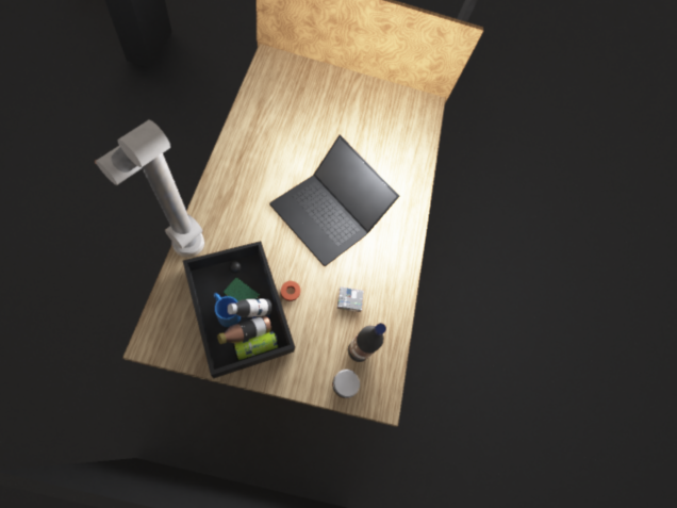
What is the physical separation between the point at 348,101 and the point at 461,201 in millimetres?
1028

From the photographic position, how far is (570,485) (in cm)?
198.0

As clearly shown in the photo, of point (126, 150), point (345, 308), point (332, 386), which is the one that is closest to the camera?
point (126, 150)

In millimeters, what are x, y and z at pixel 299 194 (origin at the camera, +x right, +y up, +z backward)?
(-147, 225, -1618)

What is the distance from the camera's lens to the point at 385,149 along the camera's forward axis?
5.861ft

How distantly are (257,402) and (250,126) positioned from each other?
119.4 cm

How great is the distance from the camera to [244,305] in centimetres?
127.6

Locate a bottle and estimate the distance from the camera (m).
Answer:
(246,330), 1.295 m

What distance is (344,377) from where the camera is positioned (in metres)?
1.346

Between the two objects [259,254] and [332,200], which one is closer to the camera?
[259,254]

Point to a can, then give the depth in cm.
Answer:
(346,383), 133.9 cm

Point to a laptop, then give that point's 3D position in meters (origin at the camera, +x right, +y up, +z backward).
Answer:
[335,202], at (-0.010, 0.195, -1.629)

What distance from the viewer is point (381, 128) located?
1830 mm

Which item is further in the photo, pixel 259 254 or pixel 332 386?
pixel 259 254

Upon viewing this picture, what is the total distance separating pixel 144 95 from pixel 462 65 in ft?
5.904

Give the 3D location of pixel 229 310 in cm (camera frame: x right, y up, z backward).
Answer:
(-32.3, -16.7, -126.6)

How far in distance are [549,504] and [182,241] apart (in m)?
1.952

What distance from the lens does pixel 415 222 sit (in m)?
1.664

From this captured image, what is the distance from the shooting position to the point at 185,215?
1299 millimetres

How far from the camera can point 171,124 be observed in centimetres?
244.4
